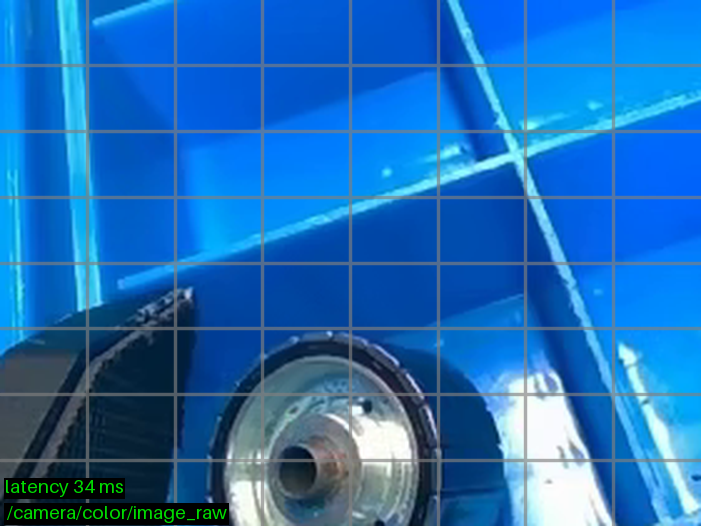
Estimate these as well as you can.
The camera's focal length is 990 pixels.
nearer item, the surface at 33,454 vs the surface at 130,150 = surface at 33,454
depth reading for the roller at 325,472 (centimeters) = 12
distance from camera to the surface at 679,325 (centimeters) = 15
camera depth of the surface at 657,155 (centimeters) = 13
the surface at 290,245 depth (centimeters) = 13
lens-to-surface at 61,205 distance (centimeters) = 14
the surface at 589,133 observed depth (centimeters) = 13
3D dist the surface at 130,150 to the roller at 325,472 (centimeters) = 6
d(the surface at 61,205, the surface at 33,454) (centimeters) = 7
